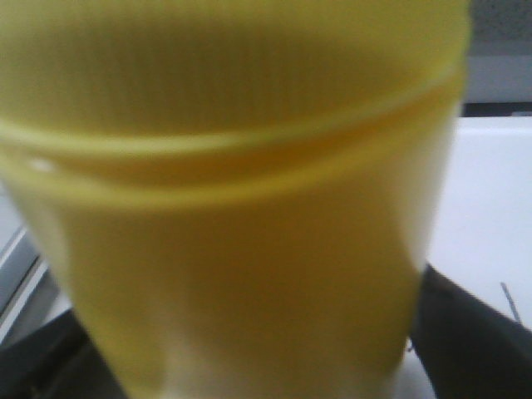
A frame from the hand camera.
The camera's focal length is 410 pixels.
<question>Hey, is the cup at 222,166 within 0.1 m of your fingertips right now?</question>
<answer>Yes.</answer>
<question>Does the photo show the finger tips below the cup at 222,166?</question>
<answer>Yes.</answer>
